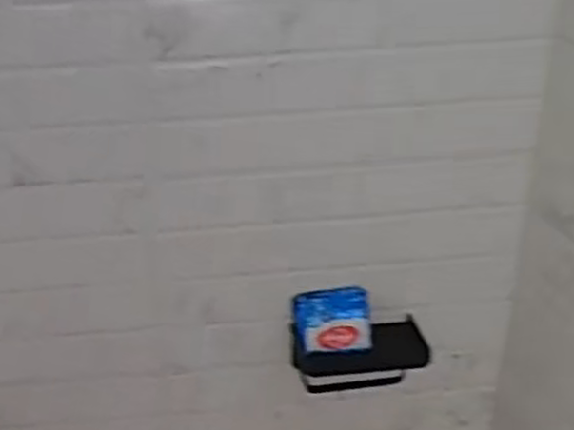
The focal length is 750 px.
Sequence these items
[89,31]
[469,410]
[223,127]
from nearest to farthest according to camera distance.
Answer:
[89,31]
[223,127]
[469,410]

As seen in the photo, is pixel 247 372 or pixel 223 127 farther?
pixel 247 372

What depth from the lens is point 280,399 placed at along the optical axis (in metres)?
1.09

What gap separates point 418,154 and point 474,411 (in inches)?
17.36

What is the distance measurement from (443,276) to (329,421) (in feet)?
0.99

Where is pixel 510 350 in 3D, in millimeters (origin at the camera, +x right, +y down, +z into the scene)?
(313, 193, 1099)

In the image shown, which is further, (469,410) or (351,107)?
(469,410)

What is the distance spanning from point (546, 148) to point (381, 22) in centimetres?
26.9

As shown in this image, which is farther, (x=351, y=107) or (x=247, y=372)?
(x=247, y=372)

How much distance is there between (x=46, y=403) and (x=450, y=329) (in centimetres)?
62.0

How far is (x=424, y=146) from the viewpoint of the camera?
1.01 meters

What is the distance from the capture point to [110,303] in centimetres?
105.1

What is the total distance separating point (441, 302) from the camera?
1089mm

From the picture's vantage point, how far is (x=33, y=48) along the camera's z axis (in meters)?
0.84

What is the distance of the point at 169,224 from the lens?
0.97m

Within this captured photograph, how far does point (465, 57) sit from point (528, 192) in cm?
20.7

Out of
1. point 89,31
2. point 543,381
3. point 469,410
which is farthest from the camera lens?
point 469,410

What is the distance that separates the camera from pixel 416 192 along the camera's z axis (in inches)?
40.54

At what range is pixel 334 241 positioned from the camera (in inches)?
40.52

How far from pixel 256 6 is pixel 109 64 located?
18.4cm

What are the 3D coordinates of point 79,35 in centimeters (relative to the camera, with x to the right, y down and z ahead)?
(-23.9, -20.8, 84.3)

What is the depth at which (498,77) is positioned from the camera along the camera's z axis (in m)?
0.98

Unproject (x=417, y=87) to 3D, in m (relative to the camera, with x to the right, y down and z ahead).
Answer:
(0.162, -0.161, 0.971)
